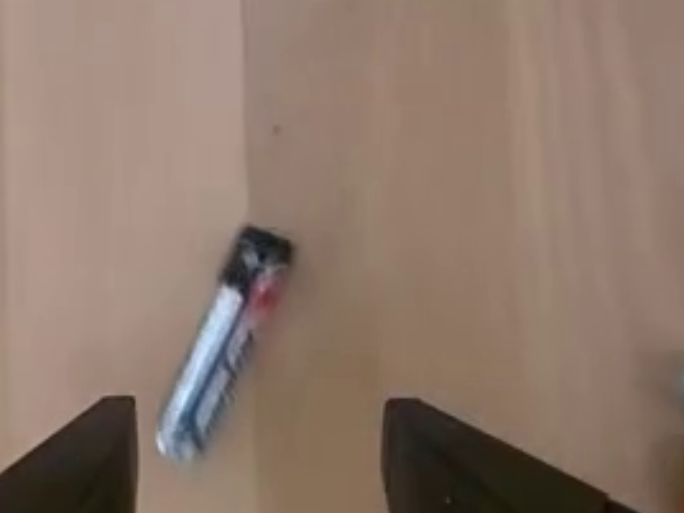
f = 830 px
the spot at pixel <386, 11> or the spot at pixel <470, 473> farther away: spot at pixel <386, 11>
more distant: the spot at pixel <396, 42> or the spot at pixel <49, 488>: spot at pixel <396, 42>
depth to the spot at pixel <580, 108> (meters): 0.155
camera depth of the spot at pixel <629, 213> (meters): 0.154
range the spot at pixel <470, 473> to the spot at pixel <167, 67> (meters): 0.100
range the spot at pixel <49, 488> to the spot at pixel <396, 42> (meters): 0.110
distance from camera to the spot at pixel <167, 67> (meters): 0.155
Euclidean the spot at pixel <629, 213>–the spot at pixel <386, 11> (meters): 0.056
